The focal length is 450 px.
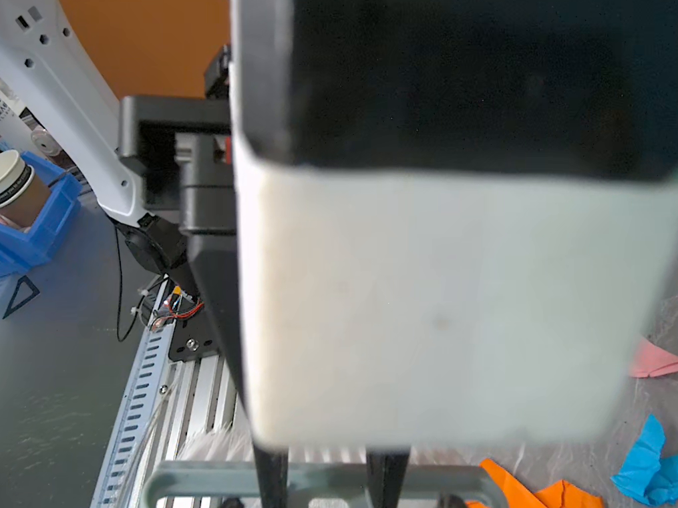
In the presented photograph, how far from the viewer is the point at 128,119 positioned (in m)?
0.097

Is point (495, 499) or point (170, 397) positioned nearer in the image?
point (495, 499)

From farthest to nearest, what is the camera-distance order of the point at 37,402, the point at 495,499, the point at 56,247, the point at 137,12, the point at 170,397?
the point at 56,247, the point at 137,12, the point at 37,402, the point at 170,397, the point at 495,499

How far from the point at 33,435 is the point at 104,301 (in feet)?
0.563

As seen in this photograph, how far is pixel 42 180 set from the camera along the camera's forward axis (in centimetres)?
74.8

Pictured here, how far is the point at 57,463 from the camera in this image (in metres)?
0.473

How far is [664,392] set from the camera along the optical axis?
0.312m

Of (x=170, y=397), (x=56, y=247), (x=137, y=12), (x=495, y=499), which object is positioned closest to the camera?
(x=495, y=499)

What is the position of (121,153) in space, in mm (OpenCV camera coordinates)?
(-47, -20, 99)

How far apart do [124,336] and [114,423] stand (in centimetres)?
10.8

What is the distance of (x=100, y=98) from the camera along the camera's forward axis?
0.374 metres

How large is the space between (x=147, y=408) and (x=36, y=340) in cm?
25.9

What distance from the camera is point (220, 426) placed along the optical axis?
0.428 m

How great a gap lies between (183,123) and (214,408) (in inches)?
15.57

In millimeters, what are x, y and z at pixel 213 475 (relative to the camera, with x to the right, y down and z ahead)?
(-38, 63, 135)

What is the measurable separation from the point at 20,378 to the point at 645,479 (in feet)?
2.220

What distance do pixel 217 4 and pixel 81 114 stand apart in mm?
346

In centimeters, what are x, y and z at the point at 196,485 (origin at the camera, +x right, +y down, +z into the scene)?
(-4.3, 6.5, 13.4)

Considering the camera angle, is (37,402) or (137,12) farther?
(137,12)

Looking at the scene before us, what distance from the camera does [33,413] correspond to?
0.532m

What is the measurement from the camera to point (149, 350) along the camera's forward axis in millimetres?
524

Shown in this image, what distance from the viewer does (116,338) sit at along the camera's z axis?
1.833 ft
